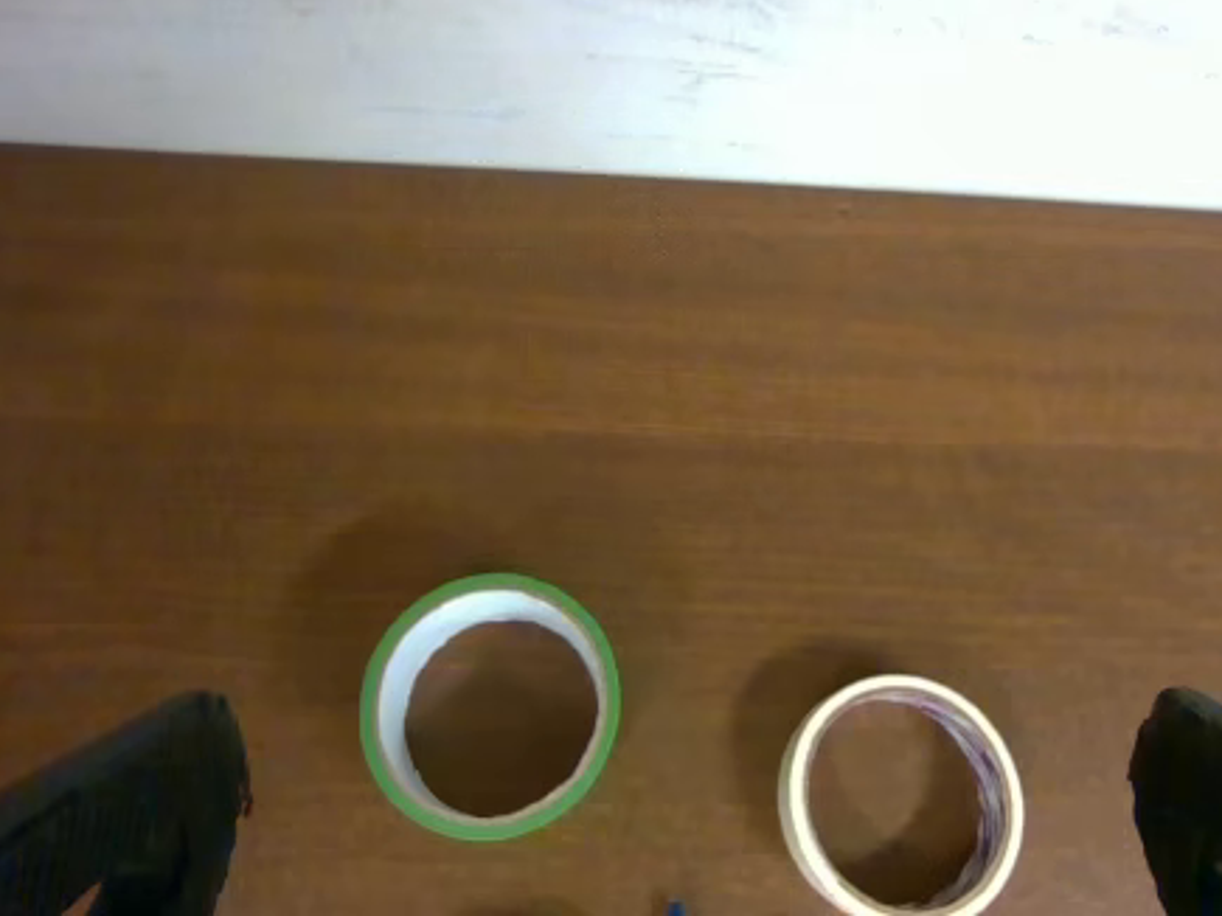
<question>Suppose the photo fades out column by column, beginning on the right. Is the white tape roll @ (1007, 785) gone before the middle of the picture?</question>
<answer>Yes</answer>
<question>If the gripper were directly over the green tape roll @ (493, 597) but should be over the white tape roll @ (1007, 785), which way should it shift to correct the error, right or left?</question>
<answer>Right</answer>
